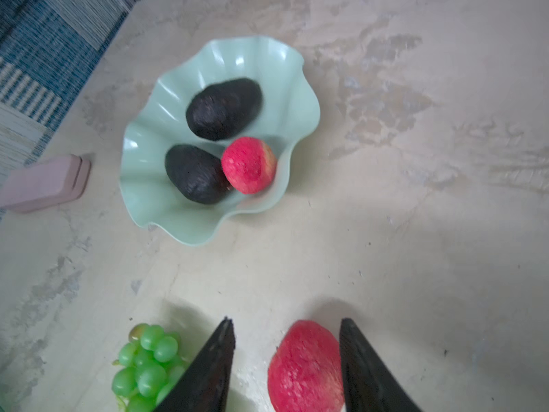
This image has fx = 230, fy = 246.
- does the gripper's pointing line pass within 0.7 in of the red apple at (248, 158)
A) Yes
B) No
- B
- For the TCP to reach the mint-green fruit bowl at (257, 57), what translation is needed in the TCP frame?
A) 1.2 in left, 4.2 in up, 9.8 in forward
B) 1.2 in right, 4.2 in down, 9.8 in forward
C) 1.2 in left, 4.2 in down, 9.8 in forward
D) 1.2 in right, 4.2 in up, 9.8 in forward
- A
